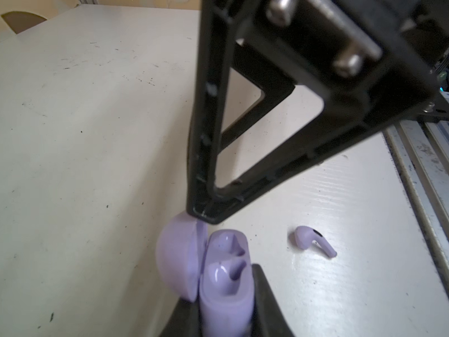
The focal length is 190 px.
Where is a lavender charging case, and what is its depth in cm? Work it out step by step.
Location: (208, 269)
Edge pixels: (160, 274), (252, 274)
Apparent size = 252 − 160 = 92 px
Real size ≈ 3.5 cm
Distance = focal length × real size / apparent size = 190 × 3.5 / 92 = 7.2 cm
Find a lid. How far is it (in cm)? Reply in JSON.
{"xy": [181, 241], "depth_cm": 7.2}
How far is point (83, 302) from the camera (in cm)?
13.2
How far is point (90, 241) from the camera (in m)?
0.156
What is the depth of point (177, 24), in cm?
44.3
